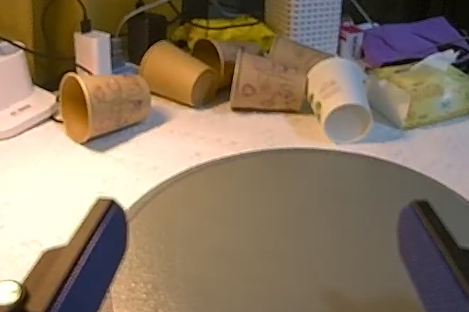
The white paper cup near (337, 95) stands 67mm high.
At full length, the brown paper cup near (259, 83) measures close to 83mm.
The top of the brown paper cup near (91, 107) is 65mm above the table.
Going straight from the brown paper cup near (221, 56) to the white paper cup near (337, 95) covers 164mm.
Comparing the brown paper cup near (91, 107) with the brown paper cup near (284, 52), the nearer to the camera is the brown paper cup near (91, 107).
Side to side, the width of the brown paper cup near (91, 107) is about 60mm.
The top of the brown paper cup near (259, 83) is 60mm above the table.
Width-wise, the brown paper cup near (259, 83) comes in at 58mm.
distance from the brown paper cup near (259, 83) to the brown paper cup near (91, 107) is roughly 190mm
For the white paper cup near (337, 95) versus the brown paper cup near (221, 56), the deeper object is the brown paper cup.
